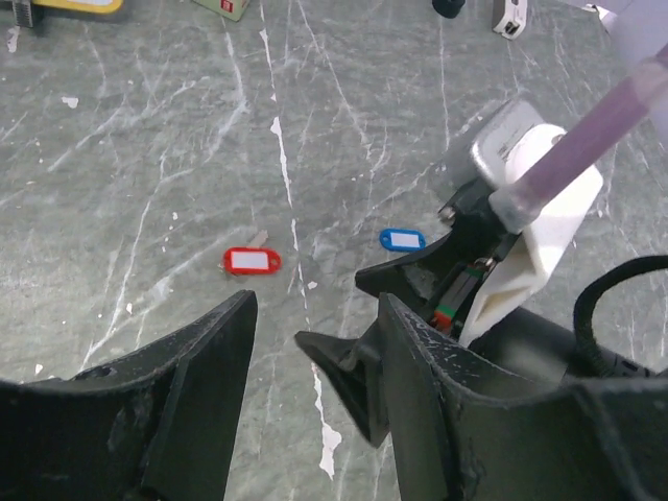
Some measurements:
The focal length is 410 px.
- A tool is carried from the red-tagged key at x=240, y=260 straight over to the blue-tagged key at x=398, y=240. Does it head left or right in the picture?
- Right
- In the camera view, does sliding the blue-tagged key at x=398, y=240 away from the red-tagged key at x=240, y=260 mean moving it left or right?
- Right
